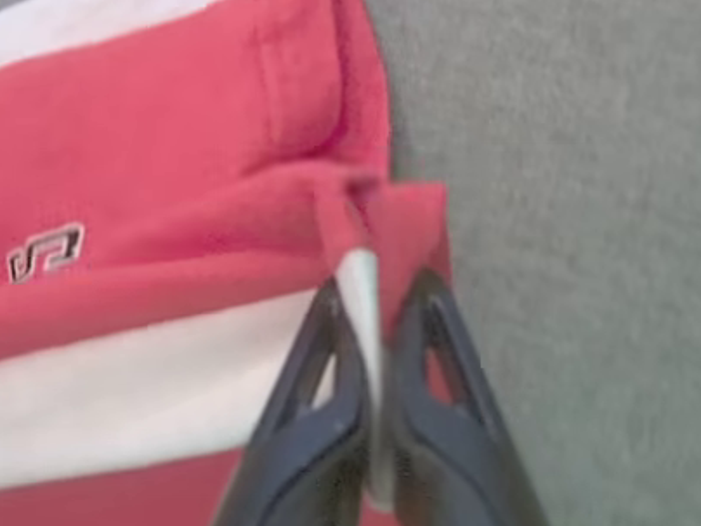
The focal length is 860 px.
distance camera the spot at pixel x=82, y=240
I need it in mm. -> 197 mm
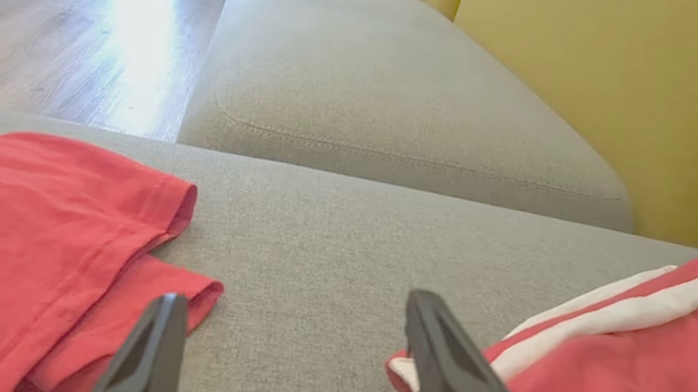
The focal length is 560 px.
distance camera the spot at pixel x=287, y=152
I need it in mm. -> 606 mm
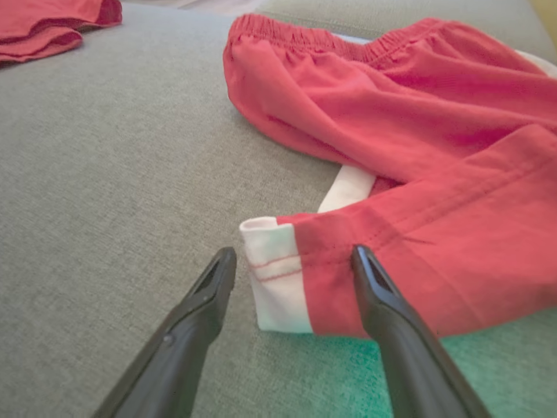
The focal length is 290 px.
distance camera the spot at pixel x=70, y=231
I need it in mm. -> 138 mm
